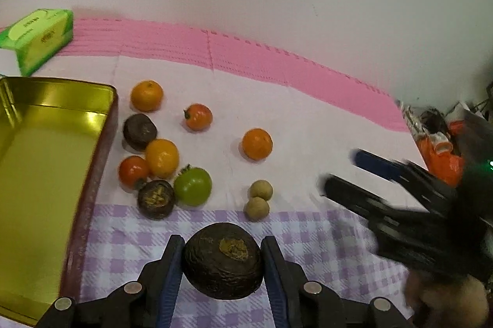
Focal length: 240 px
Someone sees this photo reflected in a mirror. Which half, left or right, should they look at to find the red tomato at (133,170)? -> Right.
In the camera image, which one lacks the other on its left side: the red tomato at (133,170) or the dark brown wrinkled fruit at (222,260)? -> The red tomato.
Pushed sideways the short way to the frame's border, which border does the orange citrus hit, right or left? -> Left.
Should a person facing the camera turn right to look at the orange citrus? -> Yes.
